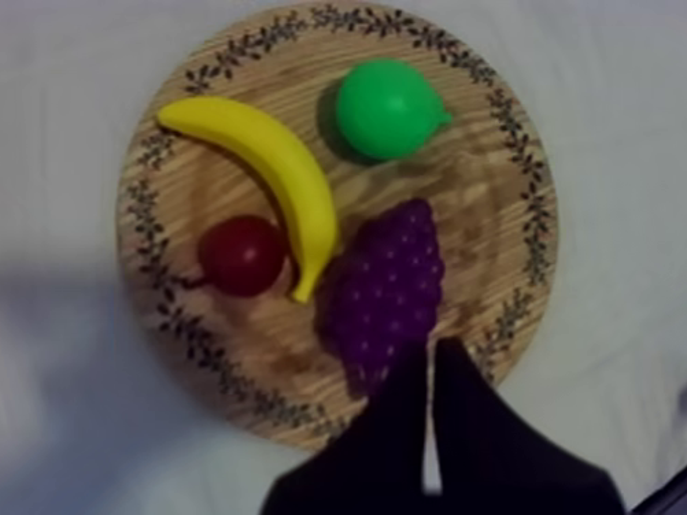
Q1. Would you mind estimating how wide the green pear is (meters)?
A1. It measures about 0.070 m.

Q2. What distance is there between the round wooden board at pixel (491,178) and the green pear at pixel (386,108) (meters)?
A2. About 0.114 m.

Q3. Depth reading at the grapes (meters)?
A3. The camera is 0.329 m from the grapes.

